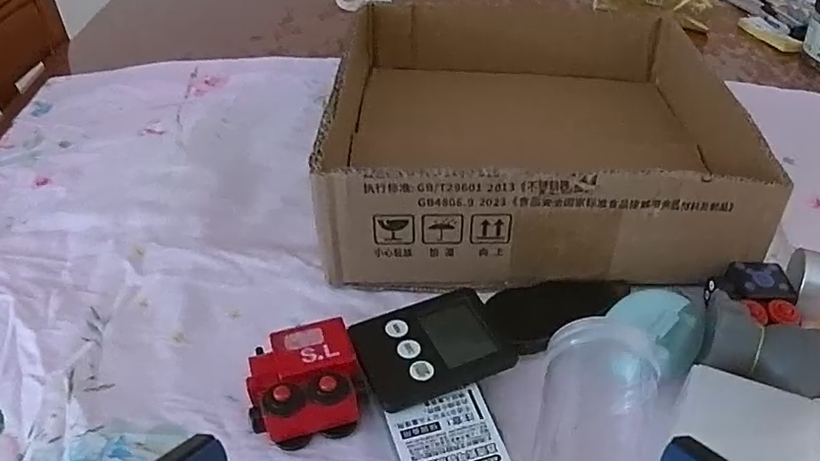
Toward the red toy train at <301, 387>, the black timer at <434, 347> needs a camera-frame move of 6 cm left, 2 cm down and 3 cm back.
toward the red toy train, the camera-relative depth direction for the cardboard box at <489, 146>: closer
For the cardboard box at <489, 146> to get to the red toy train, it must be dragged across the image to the left.
